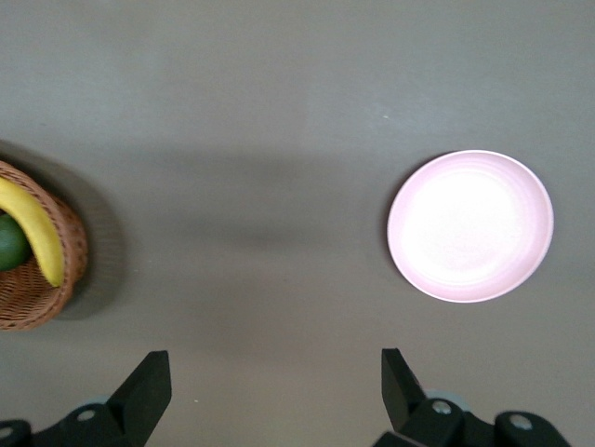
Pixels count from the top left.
the pink plate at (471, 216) offset from gripper (L/R) = Right: 23.6 cm.
sensor-to-pink plate distance = 46.4 cm.
the pink plate height off gripper centerline, wrist view = Up: 3.6 cm.
